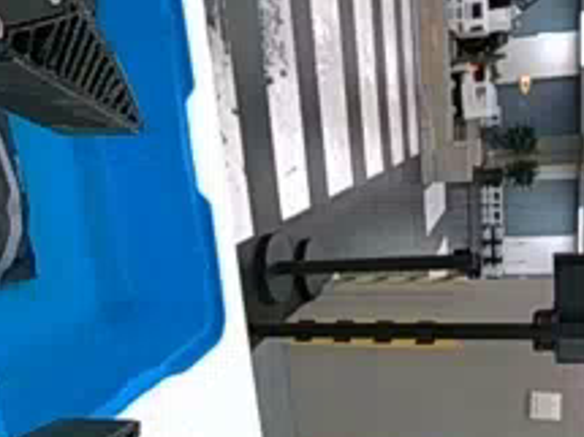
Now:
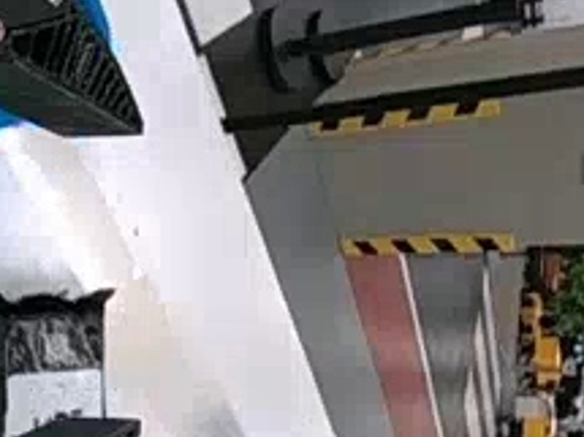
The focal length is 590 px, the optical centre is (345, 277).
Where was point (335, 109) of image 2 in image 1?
[308, 328]
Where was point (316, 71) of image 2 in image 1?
[298, 287]
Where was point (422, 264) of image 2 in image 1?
out of view
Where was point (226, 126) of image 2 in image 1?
hidden
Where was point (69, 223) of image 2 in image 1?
[157, 421]
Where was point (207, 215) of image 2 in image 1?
[232, 422]
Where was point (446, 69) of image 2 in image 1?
[409, 303]
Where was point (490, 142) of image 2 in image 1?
[445, 371]
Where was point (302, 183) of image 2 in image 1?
[271, 386]
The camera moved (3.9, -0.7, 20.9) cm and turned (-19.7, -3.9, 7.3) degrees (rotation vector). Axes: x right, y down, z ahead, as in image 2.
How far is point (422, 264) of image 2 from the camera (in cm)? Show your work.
Match in image 1: out of view, so can't triangulate
Depth ≈ 433.9 cm
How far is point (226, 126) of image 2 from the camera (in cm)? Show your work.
Match in image 1: hidden, so can't triangulate
Depth ≈ 171.5 cm
